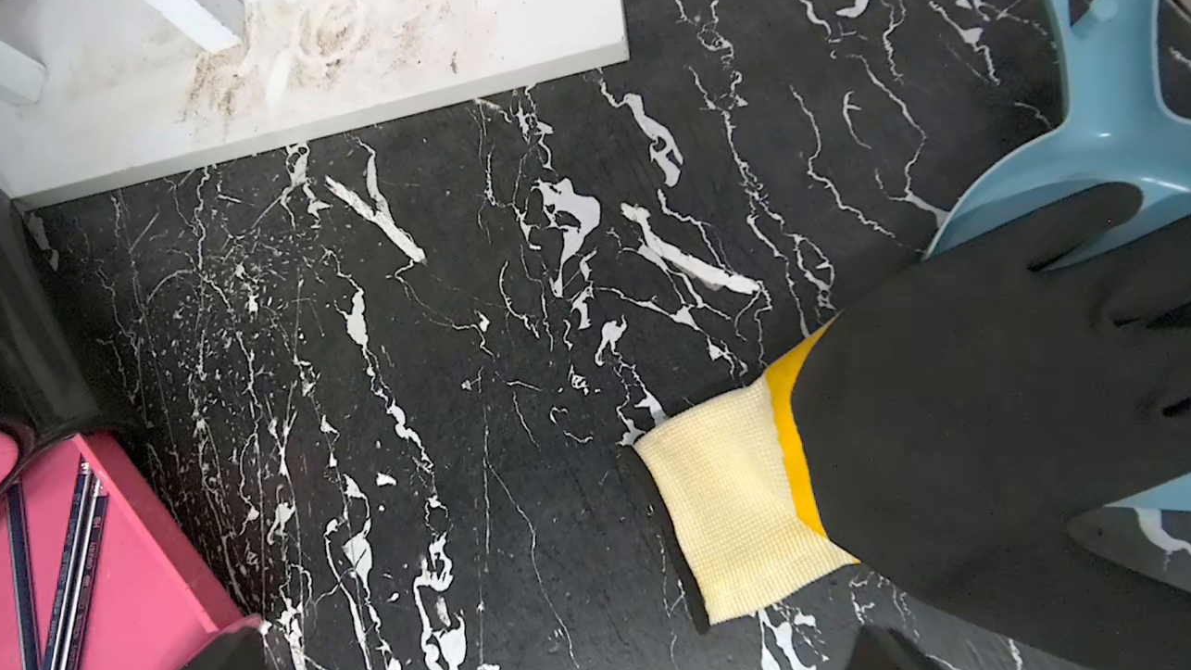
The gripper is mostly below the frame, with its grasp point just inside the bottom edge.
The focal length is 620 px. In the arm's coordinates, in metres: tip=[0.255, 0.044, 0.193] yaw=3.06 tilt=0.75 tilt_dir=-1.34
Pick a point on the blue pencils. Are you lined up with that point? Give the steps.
Blue pencils: at (66, 613)
Going straight down, the gripper lands at: (676, 544)
Gap right in the image ≈ -0.312 m
Gap up in the image ≈ -0.042 m
Image right, in the arm's axes = (cos(yaw), sin(yaw)) = (cos(3.06), sin(3.06)) = (-0.997, 0.082)
Image up, in the arm's axes = (-sin(yaw), cos(yaw)) = (-0.082, -0.997)
Move = gap right × image right + gap up × image up = -0.312 × (-0.997, 0.082) + (-0.042) × (-0.082, -0.997) = (0.315, 0.016) m
New position = tip + move = (0.255, 0.044) + (0.315, 0.016) = (0.570, 0.060) m
Length of the move = √(0.315² + 0.016²) = 0.315 m
Lined up (within 0.02 m)? 0.315 ≥ 0.02, so no
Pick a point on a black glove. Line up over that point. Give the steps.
Black glove: at (1046, 439)
Going straight down, the gripper lands at: (676, 544)
Gap right in the image ≈ 0.130 m
Gap up in the image ≈ 0.038 m
Image right, in the arm's axes = (cos(yaw), sin(yaw)) = (cos(3.06), sin(3.06)) = (-0.997, 0.082)
Image up, in the arm's axes = (-sin(yaw), cos(yaw)) = (-0.082, -0.997)
Move = gap right × image right + gap up × image up = 0.130 × (-0.997, 0.082) + 0.038 × (-0.082, -0.997) = (-0.133, -0.027) m
New position = tip + move = (0.255, 0.044) + (-0.133, -0.027) = (0.122, 0.017) m
Length of the move = √((-0.133)² + (-0.027)²) = 0.136 m
Already lined up (within 0.02 m)? 0.136 ≥ 0.02, so no
